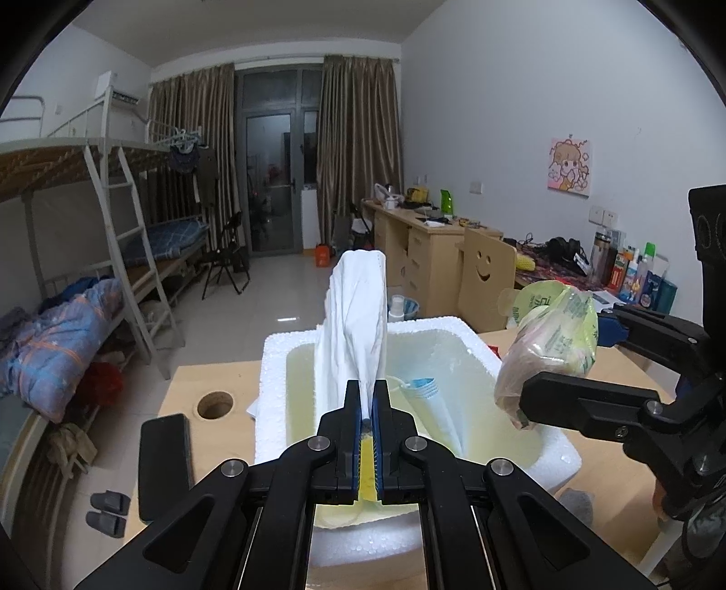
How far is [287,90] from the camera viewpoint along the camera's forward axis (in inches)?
102.25

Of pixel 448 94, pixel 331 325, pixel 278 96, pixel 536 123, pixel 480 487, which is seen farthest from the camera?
pixel 278 96

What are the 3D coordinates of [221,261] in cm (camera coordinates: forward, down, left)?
(249.9, -54.5, 143.3)

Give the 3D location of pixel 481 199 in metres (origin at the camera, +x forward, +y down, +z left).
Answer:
(1.840, -0.871, -0.872)

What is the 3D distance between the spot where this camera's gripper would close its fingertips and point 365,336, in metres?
0.025

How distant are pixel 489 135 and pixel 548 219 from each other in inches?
32.41

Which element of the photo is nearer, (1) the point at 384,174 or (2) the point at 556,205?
(2) the point at 556,205

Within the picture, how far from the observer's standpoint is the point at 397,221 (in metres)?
2.313

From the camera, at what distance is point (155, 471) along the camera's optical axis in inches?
8.71

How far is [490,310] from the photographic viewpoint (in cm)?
102.4

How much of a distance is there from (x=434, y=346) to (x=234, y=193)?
139.04 inches

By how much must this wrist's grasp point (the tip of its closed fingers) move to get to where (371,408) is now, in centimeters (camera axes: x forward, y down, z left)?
(-2.1, 0.3, -0.3)

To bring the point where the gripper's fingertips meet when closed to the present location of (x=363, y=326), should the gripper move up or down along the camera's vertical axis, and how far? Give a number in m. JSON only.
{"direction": "up", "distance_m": 0.029}

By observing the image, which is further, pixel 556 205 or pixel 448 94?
pixel 448 94

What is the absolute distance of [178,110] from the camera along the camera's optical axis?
2177mm

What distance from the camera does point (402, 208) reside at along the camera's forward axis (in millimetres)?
2516

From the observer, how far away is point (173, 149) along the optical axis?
170.8cm

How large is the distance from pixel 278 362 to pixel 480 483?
0.518ft

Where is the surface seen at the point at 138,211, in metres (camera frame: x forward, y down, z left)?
(1.211, -0.643, 1.403)

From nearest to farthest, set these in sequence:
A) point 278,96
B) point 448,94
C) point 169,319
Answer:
point 169,319 → point 448,94 → point 278,96

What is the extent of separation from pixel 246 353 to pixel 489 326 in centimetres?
143.4

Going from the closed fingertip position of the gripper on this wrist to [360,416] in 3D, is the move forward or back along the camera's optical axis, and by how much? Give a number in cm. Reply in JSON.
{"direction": "back", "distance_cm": 2.9}

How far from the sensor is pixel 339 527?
0.303 feet

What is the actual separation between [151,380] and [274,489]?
6.192 ft

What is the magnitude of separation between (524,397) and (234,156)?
370.3cm

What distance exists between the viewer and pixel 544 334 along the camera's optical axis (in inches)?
3.36

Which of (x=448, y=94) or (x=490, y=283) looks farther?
(x=448, y=94)
